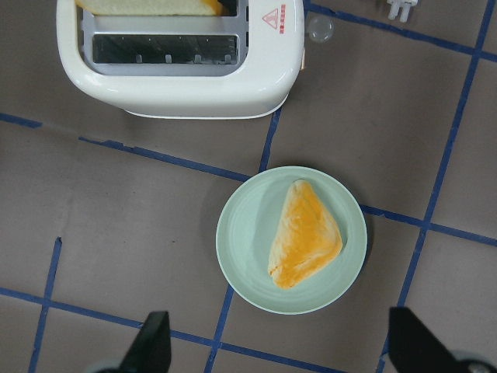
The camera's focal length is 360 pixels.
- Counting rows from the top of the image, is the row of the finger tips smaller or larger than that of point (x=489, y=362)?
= smaller
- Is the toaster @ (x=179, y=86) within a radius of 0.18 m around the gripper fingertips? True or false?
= false
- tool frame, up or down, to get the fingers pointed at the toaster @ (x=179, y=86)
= up
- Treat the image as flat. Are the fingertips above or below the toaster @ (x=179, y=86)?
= below
